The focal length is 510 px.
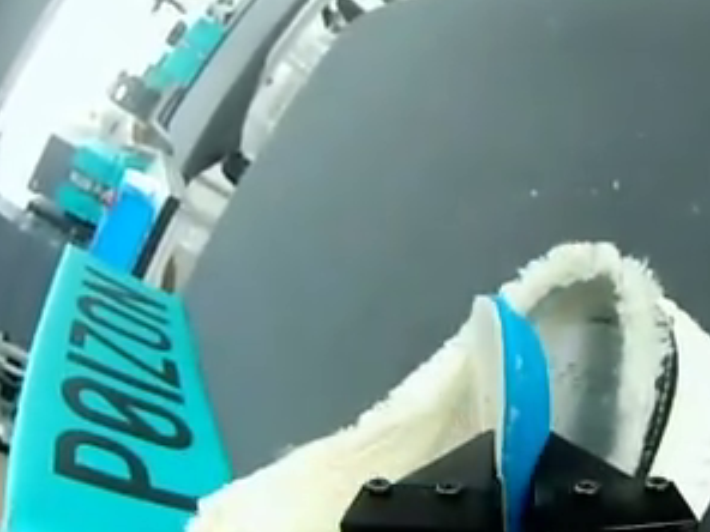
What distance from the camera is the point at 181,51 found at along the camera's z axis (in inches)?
95.80

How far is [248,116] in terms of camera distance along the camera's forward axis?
1.126 metres

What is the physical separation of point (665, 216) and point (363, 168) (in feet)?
0.746

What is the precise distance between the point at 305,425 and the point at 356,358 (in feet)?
0.174

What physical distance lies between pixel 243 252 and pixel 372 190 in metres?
0.190

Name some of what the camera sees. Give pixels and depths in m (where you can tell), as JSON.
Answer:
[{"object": "blue insole", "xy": [514, 389], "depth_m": 0.100}, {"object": "shoe", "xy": [286, 509]}]

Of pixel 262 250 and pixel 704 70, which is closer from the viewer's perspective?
pixel 704 70

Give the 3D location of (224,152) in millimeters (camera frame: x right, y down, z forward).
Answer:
(-315, -255, 1137)

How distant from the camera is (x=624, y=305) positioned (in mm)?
108

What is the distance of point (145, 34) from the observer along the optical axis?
4.163 metres

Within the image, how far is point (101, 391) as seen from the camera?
319 mm

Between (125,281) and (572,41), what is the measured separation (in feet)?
1.589

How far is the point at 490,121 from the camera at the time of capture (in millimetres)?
262

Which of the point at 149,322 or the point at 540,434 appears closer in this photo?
the point at 540,434

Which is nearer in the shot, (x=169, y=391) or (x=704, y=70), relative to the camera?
(x=704, y=70)

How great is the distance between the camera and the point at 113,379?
0.342 m

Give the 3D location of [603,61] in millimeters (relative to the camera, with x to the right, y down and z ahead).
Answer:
(117, -104, 214)

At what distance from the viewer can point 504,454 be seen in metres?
0.092
